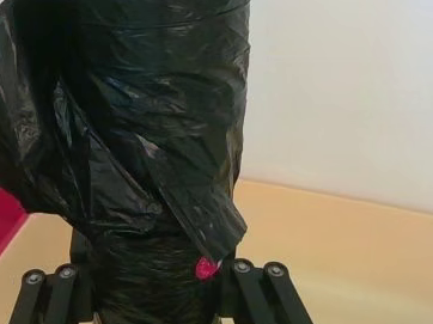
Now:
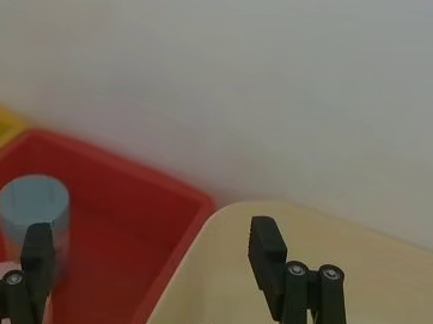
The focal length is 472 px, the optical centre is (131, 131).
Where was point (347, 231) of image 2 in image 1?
hidden
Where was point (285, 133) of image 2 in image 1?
hidden
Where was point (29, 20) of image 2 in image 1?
out of view
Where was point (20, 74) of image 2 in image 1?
out of view
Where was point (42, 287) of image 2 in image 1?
on the gripper
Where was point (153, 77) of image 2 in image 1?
out of view
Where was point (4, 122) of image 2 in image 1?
out of view
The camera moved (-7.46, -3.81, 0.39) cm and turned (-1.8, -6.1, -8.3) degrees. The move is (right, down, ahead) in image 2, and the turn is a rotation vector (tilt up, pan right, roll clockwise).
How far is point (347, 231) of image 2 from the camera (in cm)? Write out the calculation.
Same point in image 1: hidden, so can't triangulate
Estimated depth: about 32.6 cm
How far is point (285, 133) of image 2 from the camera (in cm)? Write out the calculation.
Same point in image 1: hidden, so can't triangulate
Estimated depth: about 33.3 cm
